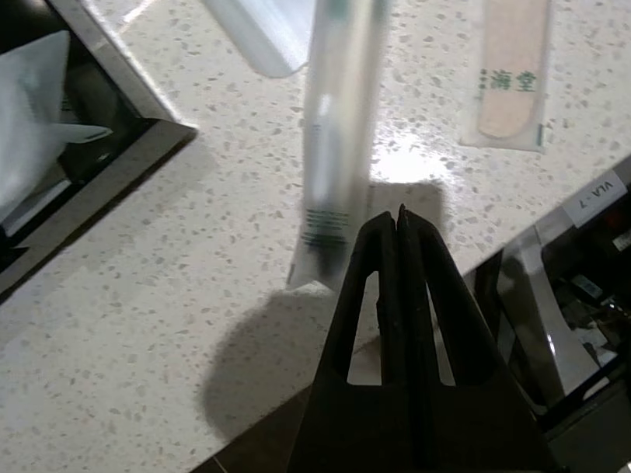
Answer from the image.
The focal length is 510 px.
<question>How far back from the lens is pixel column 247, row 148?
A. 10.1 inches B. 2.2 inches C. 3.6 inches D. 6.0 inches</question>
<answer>A</answer>
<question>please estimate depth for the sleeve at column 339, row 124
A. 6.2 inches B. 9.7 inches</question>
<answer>B</answer>
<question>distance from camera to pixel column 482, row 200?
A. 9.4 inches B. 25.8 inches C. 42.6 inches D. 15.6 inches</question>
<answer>A</answer>
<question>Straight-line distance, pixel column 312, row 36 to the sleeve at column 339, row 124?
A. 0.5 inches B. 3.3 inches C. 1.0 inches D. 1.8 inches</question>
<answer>D</answer>
